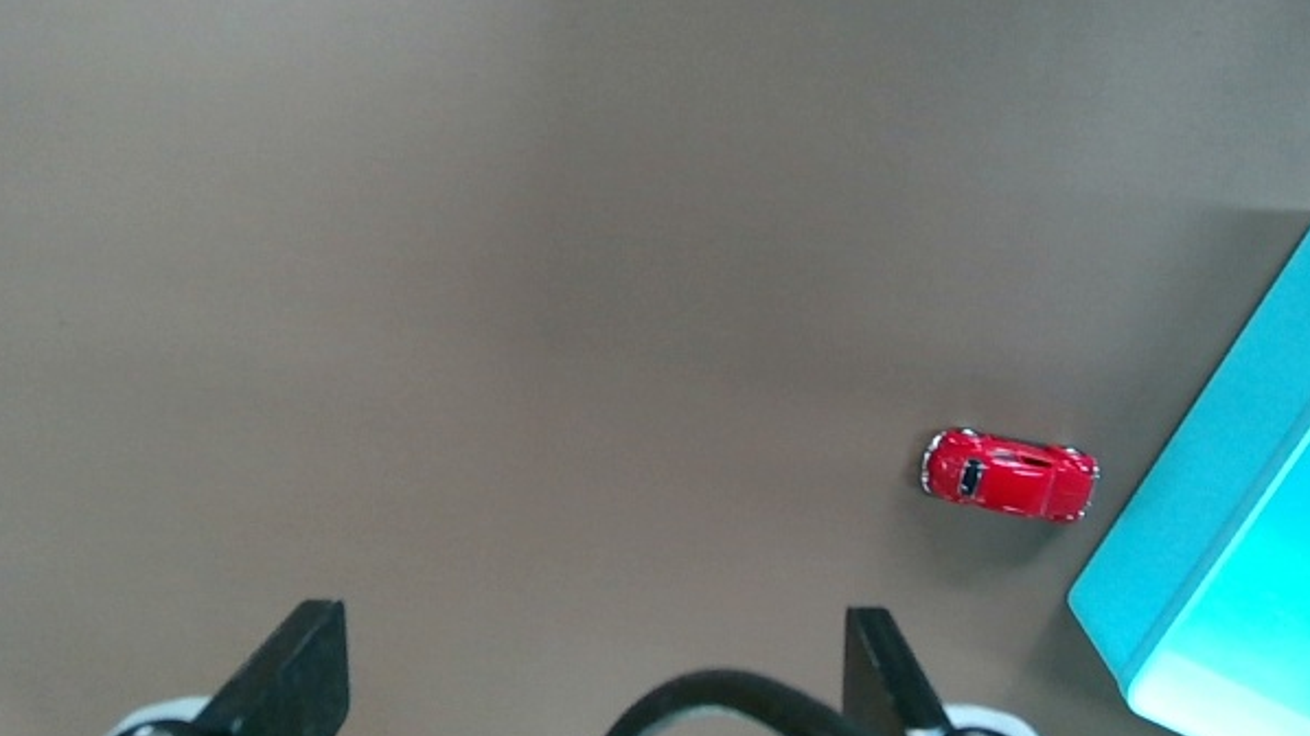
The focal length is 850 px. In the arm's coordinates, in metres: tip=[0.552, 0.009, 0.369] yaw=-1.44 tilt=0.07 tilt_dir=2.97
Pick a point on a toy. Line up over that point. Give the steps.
Toy: at (1008, 476)
Going straight down, the gripper lands at: (644, 322)
Error right in the image ≈ 0.196 m
Error up in the image ≈ -0.083 m
Image right, in the arm's axes = (cos(yaw), sin(yaw)) = (cos(-1.44), sin(-1.44)) = (0.130, -0.991)
Image up, in the arm's axes = (-sin(yaw), cos(yaw)) = (0.991, 0.130)
Move = error right · image right + error up · image up = 0.196 · (0.130, -0.991) + (-0.083) · (0.991, 0.130) = (-0.057, -0.205) m
New position = tip + move = (0.552, 0.009) + (-0.057, -0.205) = (0.495, -0.196) m
Length of the move = √((-0.057)² + (-0.205)²) = 0.213 m
Lined up before the move (within 0.02 m)? 0.213 ≥ 0.02, so no
